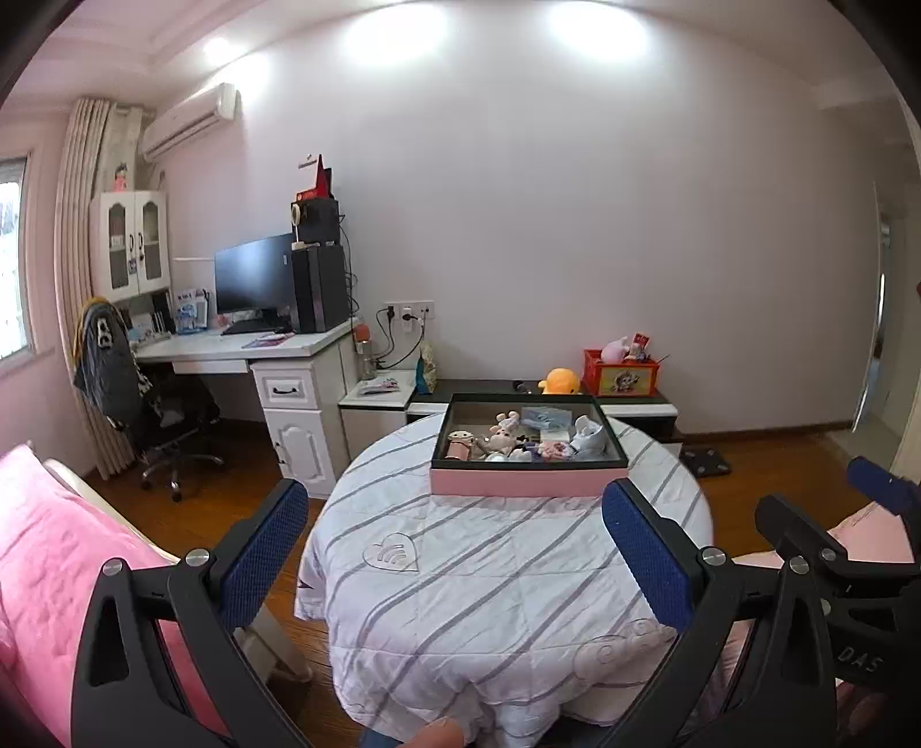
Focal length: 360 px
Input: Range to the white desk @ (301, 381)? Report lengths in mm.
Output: 1281 mm
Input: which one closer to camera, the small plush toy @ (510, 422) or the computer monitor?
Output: the small plush toy
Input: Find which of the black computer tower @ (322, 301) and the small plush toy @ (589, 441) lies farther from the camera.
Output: the black computer tower
